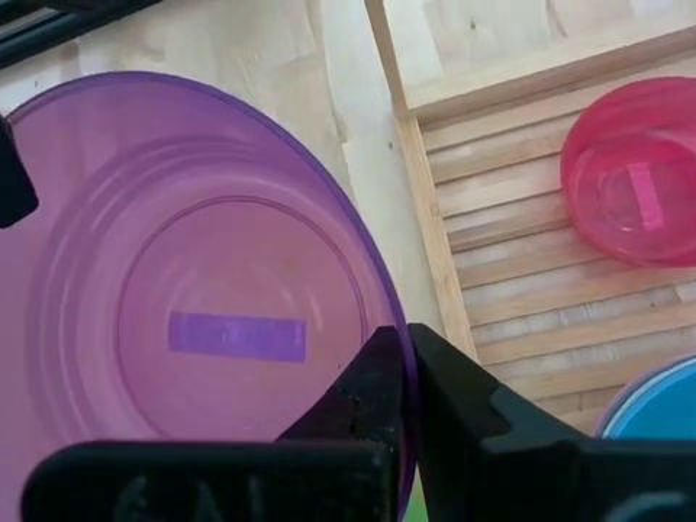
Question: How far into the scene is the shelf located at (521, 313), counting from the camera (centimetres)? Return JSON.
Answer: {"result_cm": 31.4}

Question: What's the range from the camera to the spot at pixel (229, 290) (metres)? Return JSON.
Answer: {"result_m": 0.129}

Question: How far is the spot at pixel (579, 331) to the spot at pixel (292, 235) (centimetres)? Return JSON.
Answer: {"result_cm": 25.1}

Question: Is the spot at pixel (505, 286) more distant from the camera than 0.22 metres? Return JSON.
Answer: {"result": true}

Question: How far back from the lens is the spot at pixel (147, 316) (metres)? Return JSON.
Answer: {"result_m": 0.133}

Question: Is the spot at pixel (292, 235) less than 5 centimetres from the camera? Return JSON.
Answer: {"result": false}

